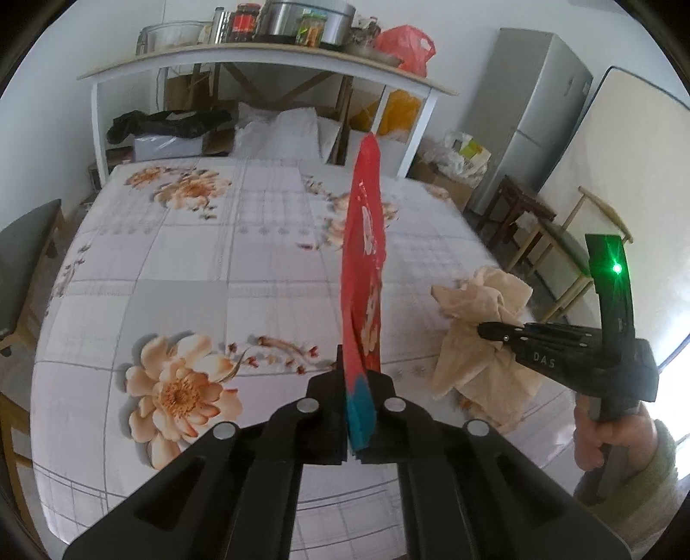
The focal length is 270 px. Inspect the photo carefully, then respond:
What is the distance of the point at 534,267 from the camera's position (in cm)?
135.8

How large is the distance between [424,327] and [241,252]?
208mm

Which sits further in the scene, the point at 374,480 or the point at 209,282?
the point at 209,282

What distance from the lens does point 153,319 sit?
186mm

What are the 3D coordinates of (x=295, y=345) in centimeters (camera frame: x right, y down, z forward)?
(-4.1, 4.5, 21.1)

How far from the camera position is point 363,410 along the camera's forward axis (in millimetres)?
85

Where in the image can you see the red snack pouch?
(362, 276)

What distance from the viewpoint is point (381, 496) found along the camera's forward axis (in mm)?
140

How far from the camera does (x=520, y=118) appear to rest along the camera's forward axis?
1.149 meters

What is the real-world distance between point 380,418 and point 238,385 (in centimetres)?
13.0

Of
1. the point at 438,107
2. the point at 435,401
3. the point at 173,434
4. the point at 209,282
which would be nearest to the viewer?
the point at 173,434

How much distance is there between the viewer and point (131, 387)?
14.1 centimetres

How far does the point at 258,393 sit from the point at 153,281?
15.5 cm

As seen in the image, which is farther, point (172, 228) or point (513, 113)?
point (513, 113)

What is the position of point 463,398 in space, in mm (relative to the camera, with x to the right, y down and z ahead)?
(109, 99, 211)

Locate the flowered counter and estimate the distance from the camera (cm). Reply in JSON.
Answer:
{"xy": [181, 276], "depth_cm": 22.6}

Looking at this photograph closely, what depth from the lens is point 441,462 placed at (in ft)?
0.200

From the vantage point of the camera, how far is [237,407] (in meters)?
0.163

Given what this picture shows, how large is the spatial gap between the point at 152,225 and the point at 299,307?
0.225 m
